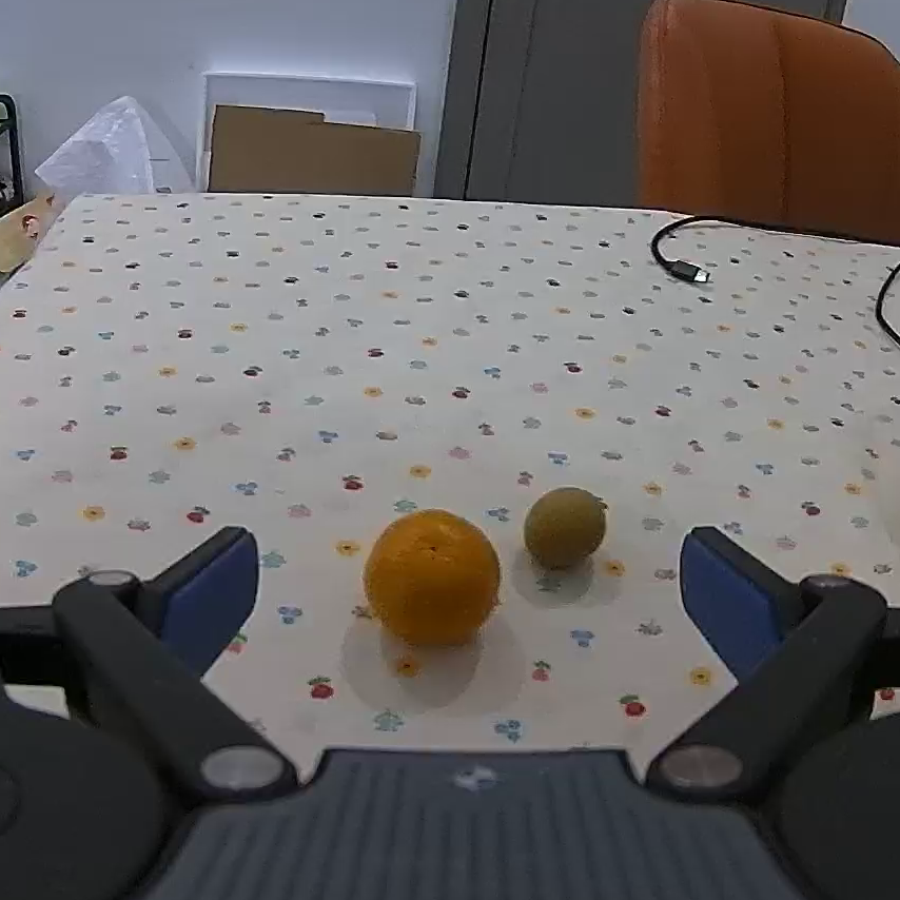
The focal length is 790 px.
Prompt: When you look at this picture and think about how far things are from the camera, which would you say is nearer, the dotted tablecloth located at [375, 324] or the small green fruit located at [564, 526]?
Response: The small green fruit, I think.

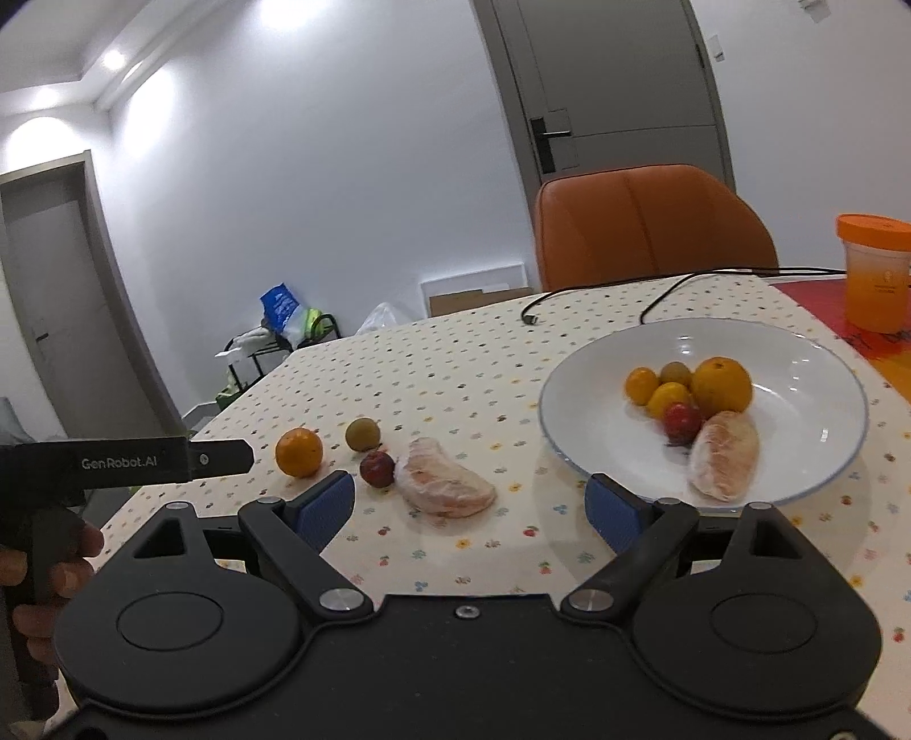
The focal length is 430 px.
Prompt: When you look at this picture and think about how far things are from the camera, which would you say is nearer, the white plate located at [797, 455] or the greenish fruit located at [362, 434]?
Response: The white plate, I think.

